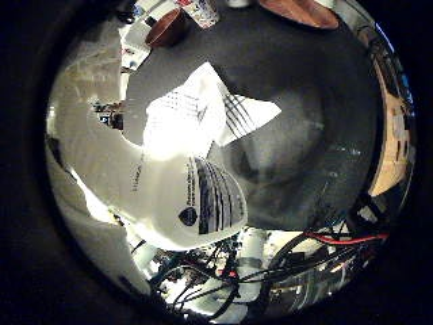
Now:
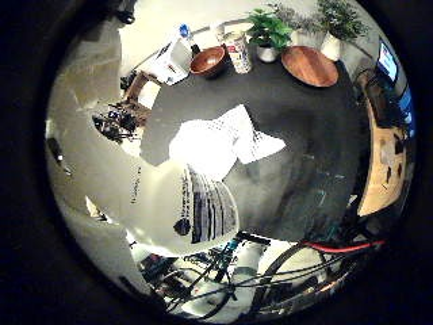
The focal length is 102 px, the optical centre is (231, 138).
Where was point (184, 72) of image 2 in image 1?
[145, 50]
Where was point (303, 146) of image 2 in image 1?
[305, 111]
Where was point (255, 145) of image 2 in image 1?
[232, 117]
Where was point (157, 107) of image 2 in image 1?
[128, 97]
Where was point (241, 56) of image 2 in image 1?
[198, 5]
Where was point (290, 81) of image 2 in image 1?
[275, 26]
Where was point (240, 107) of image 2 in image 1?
[205, 67]
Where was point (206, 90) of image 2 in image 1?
[168, 59]
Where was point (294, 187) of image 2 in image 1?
[295, 167]
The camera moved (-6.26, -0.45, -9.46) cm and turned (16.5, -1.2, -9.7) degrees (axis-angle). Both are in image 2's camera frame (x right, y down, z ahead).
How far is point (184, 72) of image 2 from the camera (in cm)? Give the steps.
Same point in image 1: (145, 50)
Lens distortion: too large to triangulate
Depth by eye ≈ 48.2 cm
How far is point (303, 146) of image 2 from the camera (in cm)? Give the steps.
Same point in image 1: (305, 111)
Lens distortion: too large to triangulate
Depth by eye ≈ 28.7 cm
